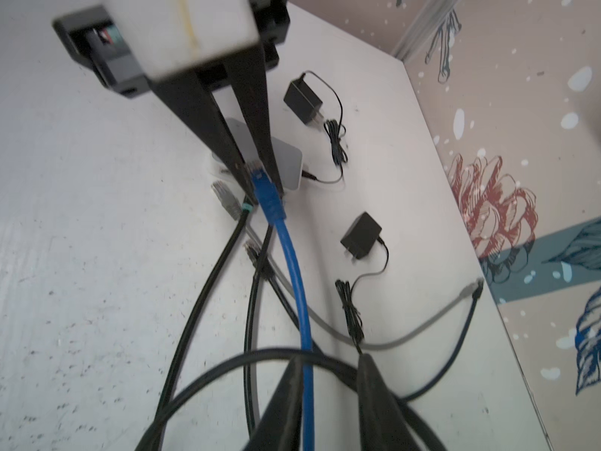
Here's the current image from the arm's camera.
Operator: 3 inches of clearance, enough for the plain black plug at column 359, row 238? Answer in JSON.
Robot: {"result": true}
Operator: What's the depth of the plain black plug at column 359, row 238 in this frame in inches? Answer in JSON.
Robot: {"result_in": 12.7}
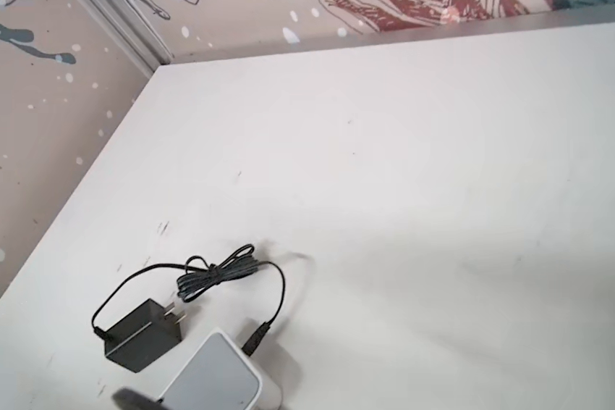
Operator: What's the depth of the black plug at column 145, row 334 in this frame in inches? Answer in JSON.
Robot: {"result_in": 14.6}
